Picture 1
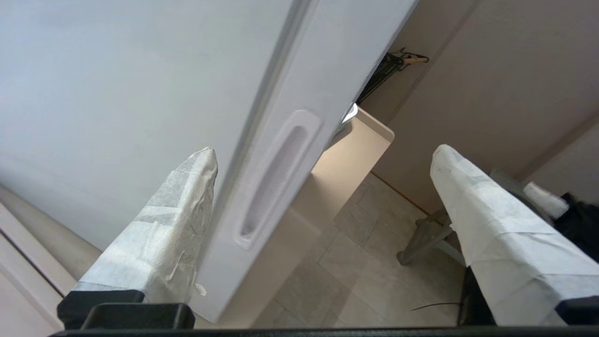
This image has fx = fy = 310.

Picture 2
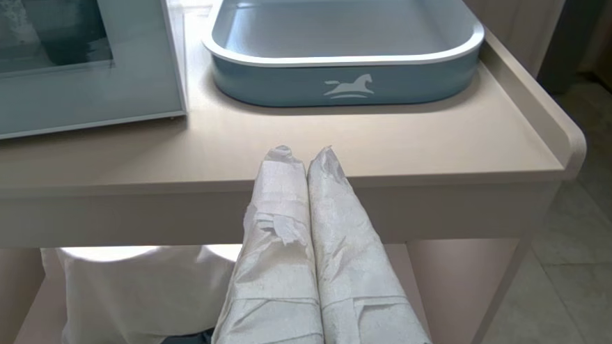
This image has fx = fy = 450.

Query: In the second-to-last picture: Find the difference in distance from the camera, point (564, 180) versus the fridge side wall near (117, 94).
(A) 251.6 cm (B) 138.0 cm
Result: B
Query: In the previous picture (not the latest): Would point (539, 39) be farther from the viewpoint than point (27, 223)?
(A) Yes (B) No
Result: A
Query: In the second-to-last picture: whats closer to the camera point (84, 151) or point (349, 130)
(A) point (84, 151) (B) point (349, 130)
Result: A
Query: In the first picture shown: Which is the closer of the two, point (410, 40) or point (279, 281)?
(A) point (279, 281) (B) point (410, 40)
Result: A
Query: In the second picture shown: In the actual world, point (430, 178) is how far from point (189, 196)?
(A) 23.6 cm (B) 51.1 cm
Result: A
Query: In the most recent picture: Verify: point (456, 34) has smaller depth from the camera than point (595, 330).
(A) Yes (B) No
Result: A
